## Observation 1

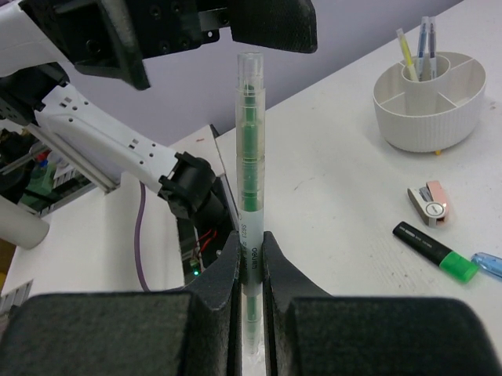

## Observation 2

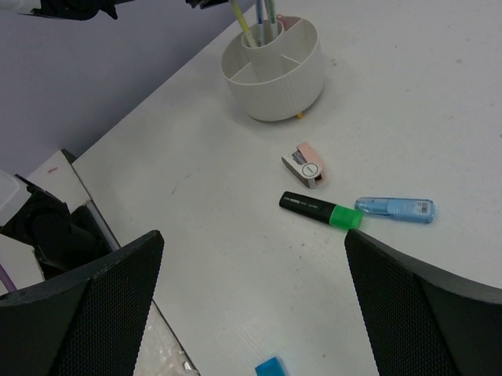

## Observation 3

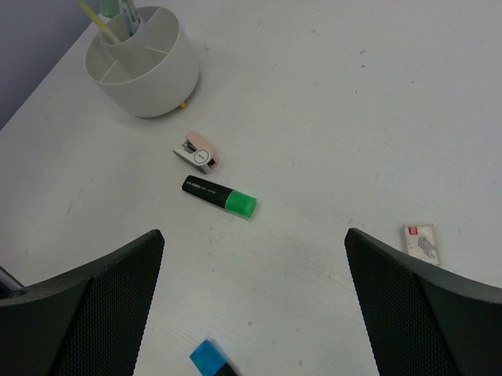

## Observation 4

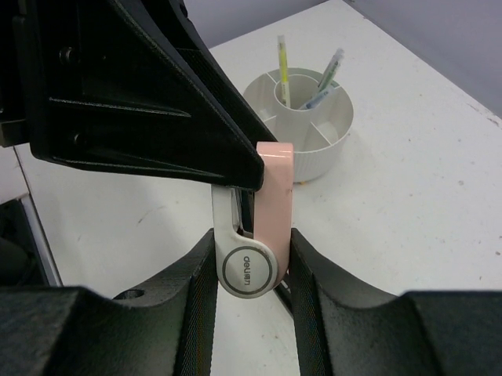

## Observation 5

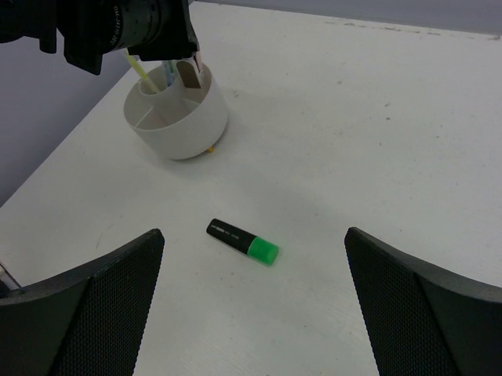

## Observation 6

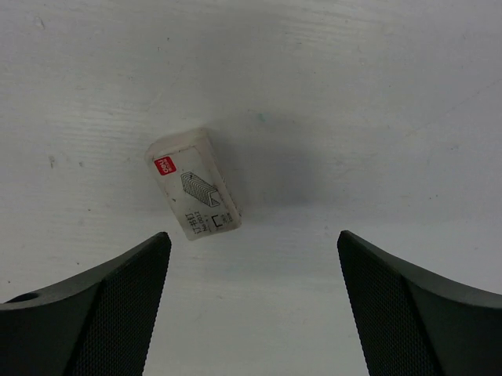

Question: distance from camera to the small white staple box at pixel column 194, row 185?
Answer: Looks like 0.151 meters.

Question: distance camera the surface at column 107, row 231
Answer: Approximately 0.180 meters.

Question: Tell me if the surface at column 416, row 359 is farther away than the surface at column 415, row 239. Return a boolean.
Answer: false

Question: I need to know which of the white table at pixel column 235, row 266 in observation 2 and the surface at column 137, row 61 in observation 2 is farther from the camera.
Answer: The surface at column 137, row 61 in observation 2, by depth.

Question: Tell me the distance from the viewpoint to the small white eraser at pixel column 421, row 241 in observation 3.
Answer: I'd estimate 0.315 meters.

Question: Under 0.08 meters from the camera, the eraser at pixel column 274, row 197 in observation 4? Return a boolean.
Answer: false

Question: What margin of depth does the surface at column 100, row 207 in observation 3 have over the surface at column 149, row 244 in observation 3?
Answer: The surface at column 100, row 207 in observation 3 is farther by 0.316 meters.

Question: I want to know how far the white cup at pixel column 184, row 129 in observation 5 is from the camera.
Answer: That's 0.434 meters.

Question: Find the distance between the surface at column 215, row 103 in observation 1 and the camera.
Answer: I'd say 0.740 meters.

